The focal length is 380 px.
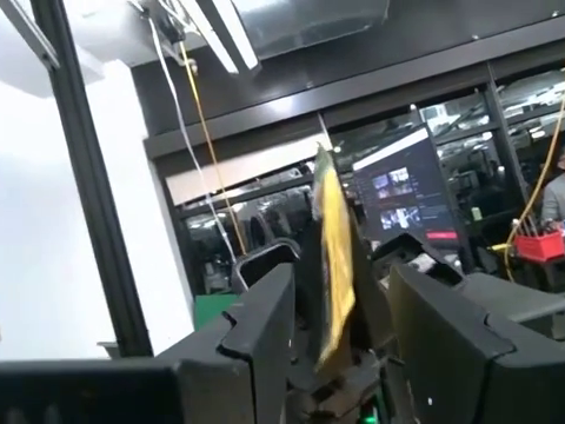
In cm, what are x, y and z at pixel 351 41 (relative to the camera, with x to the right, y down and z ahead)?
(67.3, -165.0, 364.1)

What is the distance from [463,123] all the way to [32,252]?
3868mm

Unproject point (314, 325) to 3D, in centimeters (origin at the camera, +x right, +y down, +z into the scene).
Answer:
(1.6, 5.4, 17.9)

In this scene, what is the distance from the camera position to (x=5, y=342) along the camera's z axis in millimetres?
2523

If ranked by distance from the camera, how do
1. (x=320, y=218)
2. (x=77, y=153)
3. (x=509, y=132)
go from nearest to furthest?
(x=320, y=218), (x=77, y=153), (x=509, y=132)

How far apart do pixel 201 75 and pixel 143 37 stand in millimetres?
613

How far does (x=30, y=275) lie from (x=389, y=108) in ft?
10.932

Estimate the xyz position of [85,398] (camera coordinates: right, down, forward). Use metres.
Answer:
(-0.018, 0.017, 0.036)

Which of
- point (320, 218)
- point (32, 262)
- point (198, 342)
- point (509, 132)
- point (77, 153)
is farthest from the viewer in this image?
point (509, 132)

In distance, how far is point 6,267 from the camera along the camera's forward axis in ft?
8.763

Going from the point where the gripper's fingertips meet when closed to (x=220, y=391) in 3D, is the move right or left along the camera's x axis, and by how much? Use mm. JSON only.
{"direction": "left", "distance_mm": 27}

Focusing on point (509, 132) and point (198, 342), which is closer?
point (198, 342)

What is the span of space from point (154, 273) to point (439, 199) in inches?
133.67

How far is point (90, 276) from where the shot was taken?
326.8cm

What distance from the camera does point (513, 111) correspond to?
354.7 centimetres

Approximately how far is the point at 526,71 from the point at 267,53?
2.496 metres

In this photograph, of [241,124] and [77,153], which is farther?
[241,124]

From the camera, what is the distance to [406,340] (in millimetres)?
89

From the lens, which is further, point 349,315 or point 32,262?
point 32,262

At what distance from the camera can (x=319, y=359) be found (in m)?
0.174

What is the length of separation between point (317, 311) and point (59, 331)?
3.262 meters

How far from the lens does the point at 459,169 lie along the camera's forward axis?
3.658 m

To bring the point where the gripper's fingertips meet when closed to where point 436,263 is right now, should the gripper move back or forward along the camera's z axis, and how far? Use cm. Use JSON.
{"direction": "forward", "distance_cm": 13.0}

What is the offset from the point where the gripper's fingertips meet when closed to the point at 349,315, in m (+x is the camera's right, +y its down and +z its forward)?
(0.010, 0.027, 0.059)

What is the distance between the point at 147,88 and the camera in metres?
4.042

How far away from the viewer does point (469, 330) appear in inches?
2.49

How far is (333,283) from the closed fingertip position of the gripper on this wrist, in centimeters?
4.8
